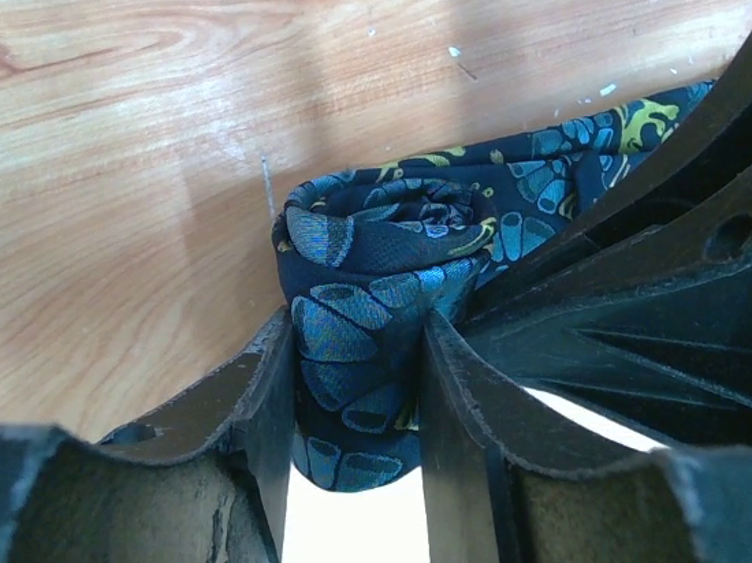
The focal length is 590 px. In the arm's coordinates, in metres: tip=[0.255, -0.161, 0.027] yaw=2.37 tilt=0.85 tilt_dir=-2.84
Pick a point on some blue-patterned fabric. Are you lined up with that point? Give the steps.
Blue-patterned fabric: at (399, 231)
Going straight down, the gripper lands at: (359, 319)
Gap right in the image ≈ -0.001 m
Gap up in the image ≈ 0.025 m
Image right, in the arm's axes = (cos(yaw), sin(yaw)) = (cos(2.37), sin(2.37)) = (-0.717, 0.697)
Image up, in the arm's axes = (-sin(yaw), cos(yaw)) = (-0.697, -0.717)
Move = gap right × image right + gap up × image up = -0.001 × (-0.717, 0.697) + 0.025 × (-0.697, -0.717) = (-0.017, -0.019) m
Goal = tip + move = (0.255, -0.161) + (-0.017, -0.019) = (0.238, -0.180) m
Length of the move = √((-0.017)² + (-0.019)²) = 0.025 m
Lined up (within 0.02 m)? 0.025 ≥ 0.02, so no
